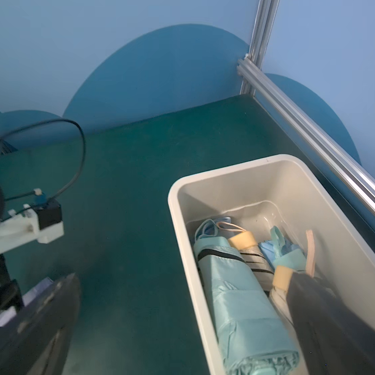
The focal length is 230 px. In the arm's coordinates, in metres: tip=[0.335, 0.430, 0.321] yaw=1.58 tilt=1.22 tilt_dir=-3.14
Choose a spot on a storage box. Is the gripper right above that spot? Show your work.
Storage box: at (258, 189)
Spot straight below the gripper: (178, 361)
Error right in the image ≈ 0.130 m
Error up in the image ≈ 0.200 m
Image right, in the arm's axes = (cos(yaw), sin(yaw)) = (cos(1.58), sin(1.58)) = (-0.009, 1.000)
Image up, in the arm's axes = (-sin(yaw), cos(yaw)) = (-1.000, -0.009)
Move = error right * image right + error up * image up = 0.130 * (-0.009, 1.000) + 0.200 * (-1.000, -0.009) = (-0.201, 0.128) m
Target = tip + move = (0.335, 0.430) + (-0.201, 0.128) = (0.134, 0.558) m
Length of the move = sqrt((-0.201)^2 + 0.128^2) = 0.238 m
Lined up (within 0.02 m)? 0.238 >= 0.02, so no
